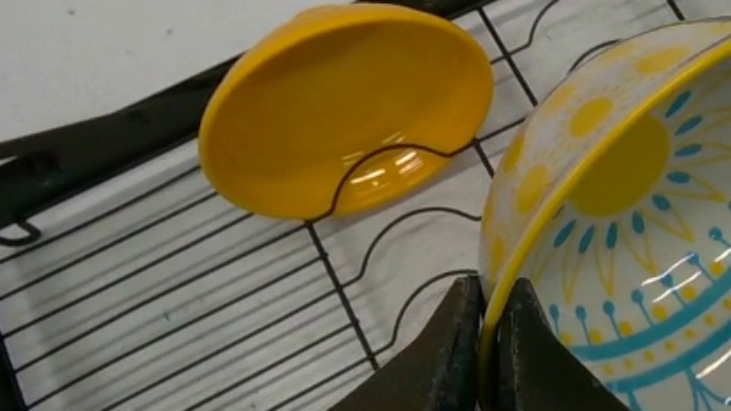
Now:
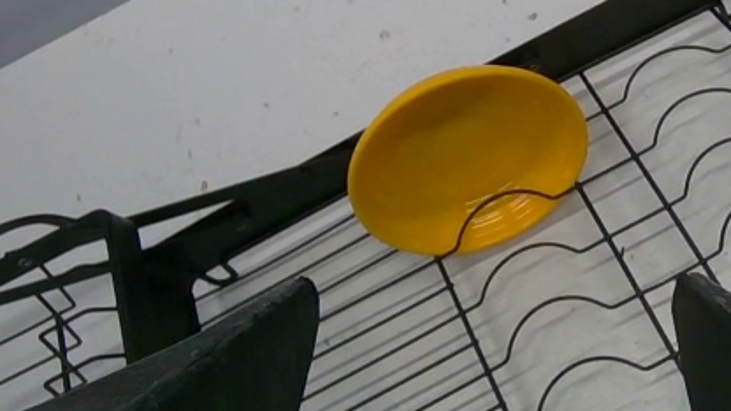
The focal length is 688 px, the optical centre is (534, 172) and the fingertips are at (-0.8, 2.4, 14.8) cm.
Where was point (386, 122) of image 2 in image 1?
[251, 74]
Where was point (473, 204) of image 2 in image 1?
[352, 160]
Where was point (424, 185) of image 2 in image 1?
[293, 139]
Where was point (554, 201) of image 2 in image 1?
[447, 158]
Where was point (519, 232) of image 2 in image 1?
[405, 192]
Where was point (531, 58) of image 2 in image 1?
out of view
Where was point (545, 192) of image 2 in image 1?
[437, 148]
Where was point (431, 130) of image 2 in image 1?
[304, 79]
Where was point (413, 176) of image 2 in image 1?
[281, 131]
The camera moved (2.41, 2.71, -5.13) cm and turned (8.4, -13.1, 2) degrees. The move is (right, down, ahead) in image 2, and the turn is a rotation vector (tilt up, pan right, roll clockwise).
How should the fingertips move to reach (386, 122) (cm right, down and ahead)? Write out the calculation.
Match in image 1: (251, 74)
Lens distortion: small
With the camera's turn undone = (251, 74) rotated by (-8.4, 13.1, -2) degrees = (422, 185)
Parallax in y = 185 - 122 = 63 px
Pixels from centre = 185 - 172 = 13 px
Depth = (focal length · move down - pixels from centre · move ahead) / parallax = (688 · 2.71 - 13 · (-5.13)) / 63 = (1864.48 - (-66.69)) / 63 = 1931.17 / 63 = 30.7 cm
Right of the camera = (x - centre x) · depth / focal length = (386 - 534) · 30.7 / 688 = -6.6 cm
Down from the camera = (y - centre y) · depth / focal length = (122 - 172) · 30.7 / 688 = -2.2 cm
From the fingertips = (right, down, depth) - fingertips = (-6.6, -2.2, 30.7) - (-0.8, 2.4, 14.8) = (-5.8, -4.6, 15.9) cm
If I closed now, would that point be between the fingertips? no
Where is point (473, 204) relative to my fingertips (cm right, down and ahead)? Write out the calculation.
Match in image 1: (352, 160)
Lens distortion: small
With the camera's turn undone = (352, 160) rotated by (-8.4, 13.1, -2) degrees = (514, 264)
Parallax in y = 264 - 204 = 60 px
Pixels from centre = 264 - 172 = 92 px
Depth = (focal length · move down - pixels from centre · move ahead) / parallax = (688 · 2.71 - 92 · (-5.13)) / 60 = (1864.48 - (-471.96)) / 60 = 2336.44 / 60 = 38.9 cm
Right of the camera = (x - centre x) · depth / focal length = (473 - 534) · 38.9 / 688 = -3.4 cm
Down from the camera = (y - centre y) · depth / focal length = (204 - 172) · 38.9 / 688 = 1.8 cm
From the fingertips = (right, down, depth) - fingertips = (-3.4, 1.8, 38.9) - (-0.8, 2.4, 14.8) = (-2.6, -0.6, 24.1) cm
If I closed now, would that point be between the fingertips? no
